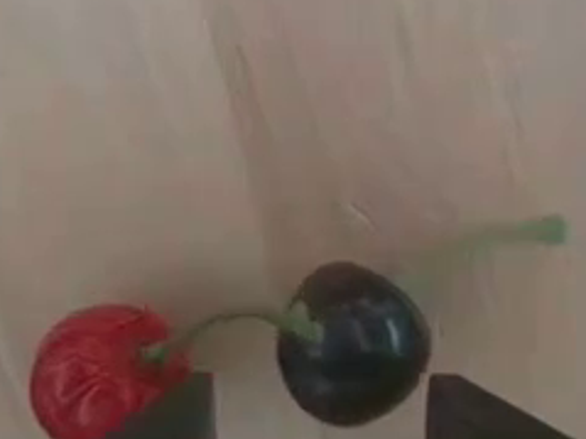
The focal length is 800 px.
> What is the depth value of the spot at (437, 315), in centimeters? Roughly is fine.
I'd say 14 centimeters.
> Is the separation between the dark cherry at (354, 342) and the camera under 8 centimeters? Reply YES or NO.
NO
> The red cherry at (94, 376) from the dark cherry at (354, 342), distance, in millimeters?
Around 42 millimeters.
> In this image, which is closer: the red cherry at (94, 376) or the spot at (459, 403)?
That would be the spot at (459, 403).
